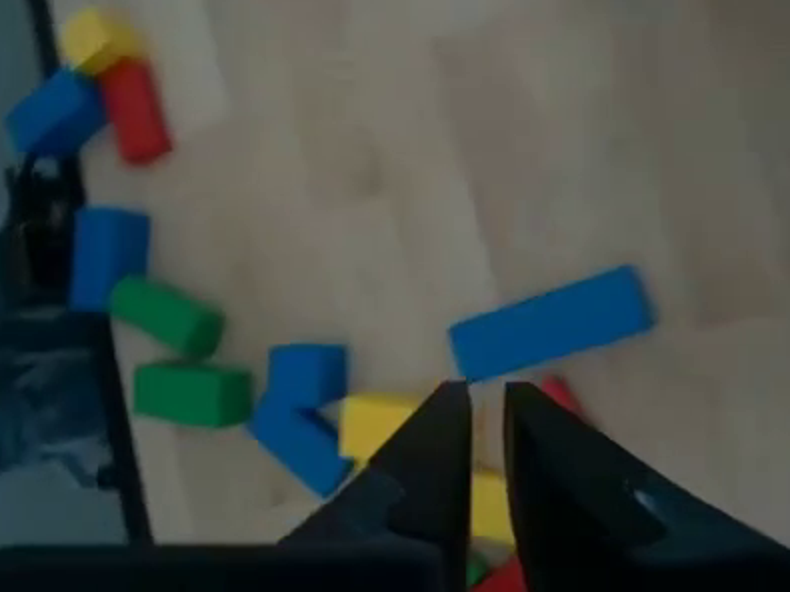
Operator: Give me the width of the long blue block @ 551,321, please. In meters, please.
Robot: 0.030 m or so.
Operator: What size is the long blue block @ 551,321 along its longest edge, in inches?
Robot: That's around 3.6 in.
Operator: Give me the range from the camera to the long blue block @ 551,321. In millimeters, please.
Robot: About 296 mm.
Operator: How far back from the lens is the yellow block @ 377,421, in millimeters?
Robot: 313 mm or so.
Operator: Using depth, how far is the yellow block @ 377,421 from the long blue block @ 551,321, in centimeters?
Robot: Close to 9.6 cm.
